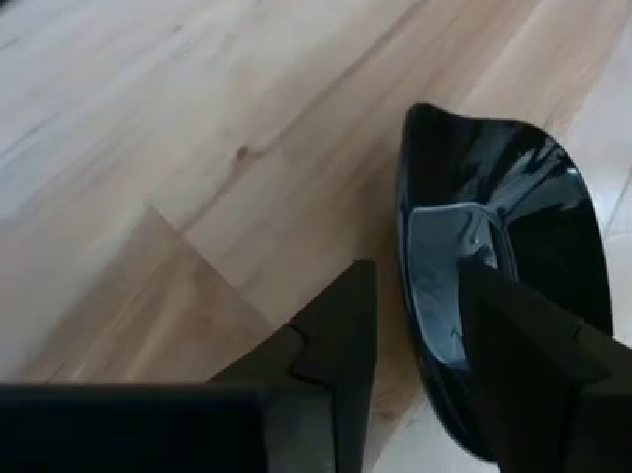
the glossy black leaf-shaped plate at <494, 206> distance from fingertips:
0.046 m
